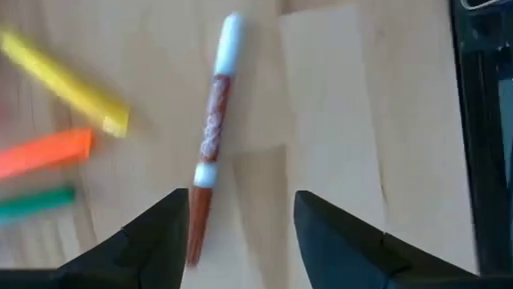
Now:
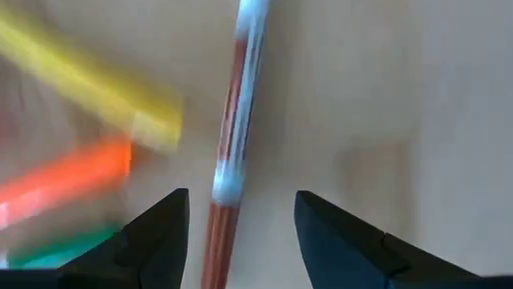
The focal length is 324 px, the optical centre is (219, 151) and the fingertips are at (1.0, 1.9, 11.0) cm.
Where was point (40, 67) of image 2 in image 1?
[37, 75]
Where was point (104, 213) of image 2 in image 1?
[65, 179]
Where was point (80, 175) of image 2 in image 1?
[52, 152]
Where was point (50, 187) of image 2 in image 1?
[29, 158]
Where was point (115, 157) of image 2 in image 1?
[79, 142]
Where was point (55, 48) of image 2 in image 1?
[51, 62]
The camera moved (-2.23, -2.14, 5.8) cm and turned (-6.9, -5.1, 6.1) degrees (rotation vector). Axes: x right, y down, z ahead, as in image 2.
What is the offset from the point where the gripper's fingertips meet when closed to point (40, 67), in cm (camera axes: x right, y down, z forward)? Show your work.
Match in image 1: (37, 75)
Lens distortion: small
Without the rotation = (37, 75) rotated by (6.9, 5.1, -6.1) degrees = (59, 55)
Parallax in x = 59 - 40 = 19 px
Pixels from centre = 59 - 219 = -160 px
Depth = (focal length × move right - pixels from centre × move ahead) / parallax = (324 × (-2.23) - (-160) × 5.8) / 19 = (-722.52 - (-928)) / 19 = 205.48 / 19 = 10.8 cm
Right of the camera = (x - centre x) × depth / focal length = (40 - 219) × 10.8 / 324 = -6.0 cm
Down from the camera = (y - centre y) × depth / focal length = (67 - 151) × 10.8 / 324 = -2.8 cm
Offset = (right, down, depth) - fingertips = (-6.0, -2.8, 10.8) - (1.0, 1.9, 11.0) = (-7.0, -4.7, -0.2) cm
If I closed now, would that point be between the fingertips? no
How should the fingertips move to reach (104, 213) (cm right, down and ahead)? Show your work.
Match in image 1: (65, 179)
Lens distortion: small
Without the rotation = (65, 179) rotated by (6.9, 5.1, -6.1) degrees = (101, 154)
Parallax in y = 154 - 213 = -59 px
Pixels from centre = 154 - 151 = 3 px
Depth = (focal length × move down - pixels from centre × move ahead) / parallax = (324 × (-2.14) - 3 × 5.8) / (-59) = (-693.36 - 17.4) / (-59) = -710.76 / (-59) = 12.0 cm
Right of the camera = (x - centre x) × depth / focal length = (104 - 219) × 12.0 / 324 = -4.3 cm
Down from the camera = (y - centre y) × depth / focal length = (213 - 151) × 12.0 / 324 = 2.3 cm
Offset = (right, down, depth) - fingertips = (-4.3, 2.3, 12.0) - (1.0, 1.9, 11.0) = (-5.3, 0.4, 1.0) cm
If I closed now, would that point be between the fingertips? no
